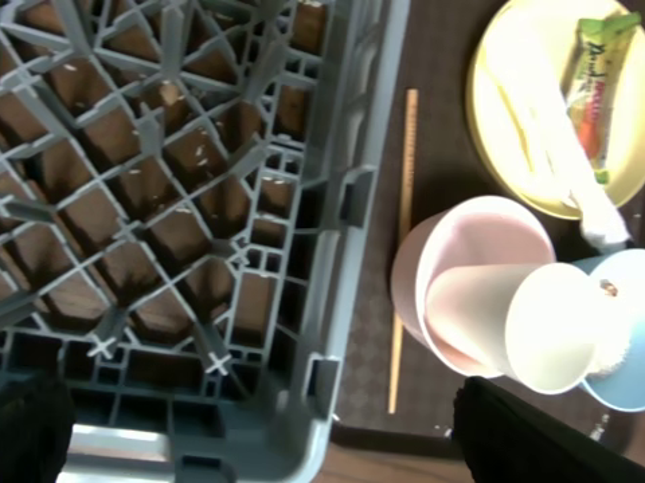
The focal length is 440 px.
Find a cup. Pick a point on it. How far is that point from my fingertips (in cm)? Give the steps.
Where the fingertips would meet: pixel (259, 396), depth ≈ 9.5 cm
Cup: pixel (512, 313), depth ≈ 23.8 cm
Ahead = object depth − fingertip depth = 23.8 − 9.5 = 14.3 cm
Right of the fingertips ≈ 13.7 cm
Down from the fingertips ≈ 0.5 cm
Straight-line distance = √(ahead² + right² + down²) = √(14.3² + 13.7² + 0.5²) = 19.8 cm
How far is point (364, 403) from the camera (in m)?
0.317
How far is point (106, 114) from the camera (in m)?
0.277
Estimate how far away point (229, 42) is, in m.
0.283
